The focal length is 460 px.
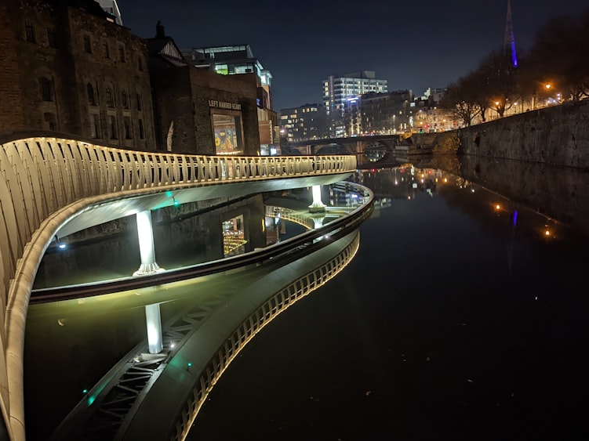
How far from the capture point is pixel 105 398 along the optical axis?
7.66 metres

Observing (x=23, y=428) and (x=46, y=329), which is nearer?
(x=23, y=428)

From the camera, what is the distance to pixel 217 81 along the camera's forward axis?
3420 cm

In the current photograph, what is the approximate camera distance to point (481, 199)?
2950 centimetres

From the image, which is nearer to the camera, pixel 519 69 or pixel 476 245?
pixel 476 245

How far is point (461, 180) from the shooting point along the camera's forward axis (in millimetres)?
41389

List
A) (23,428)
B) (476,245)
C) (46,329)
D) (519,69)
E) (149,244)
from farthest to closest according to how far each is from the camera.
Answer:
(519,69) > (476,245) > (149,244) > (46,329) > (23,428)

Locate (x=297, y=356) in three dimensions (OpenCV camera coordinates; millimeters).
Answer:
(55, 2623, 8958)

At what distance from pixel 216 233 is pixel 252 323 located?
47.2 ft

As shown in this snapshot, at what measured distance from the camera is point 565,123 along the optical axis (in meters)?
36.2

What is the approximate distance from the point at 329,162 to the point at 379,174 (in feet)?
97.3

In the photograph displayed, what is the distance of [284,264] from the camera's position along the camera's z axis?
1581 centimetres

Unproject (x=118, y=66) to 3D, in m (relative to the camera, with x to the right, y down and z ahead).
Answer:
(-10.42, -9.07, 26.84)

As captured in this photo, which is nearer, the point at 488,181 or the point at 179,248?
the point at 179,248

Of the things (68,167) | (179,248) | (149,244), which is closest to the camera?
(68,167)

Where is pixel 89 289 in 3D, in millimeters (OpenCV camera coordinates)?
(-5494, 1853, 12168)

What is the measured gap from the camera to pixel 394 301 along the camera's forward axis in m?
12.0

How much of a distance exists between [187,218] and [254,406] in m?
21.7

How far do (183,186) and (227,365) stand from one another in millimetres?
7855

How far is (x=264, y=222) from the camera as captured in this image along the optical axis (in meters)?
27.8

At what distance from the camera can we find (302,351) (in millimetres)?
9166

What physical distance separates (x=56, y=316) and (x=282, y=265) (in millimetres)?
7037

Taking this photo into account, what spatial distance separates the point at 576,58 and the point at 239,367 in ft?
140
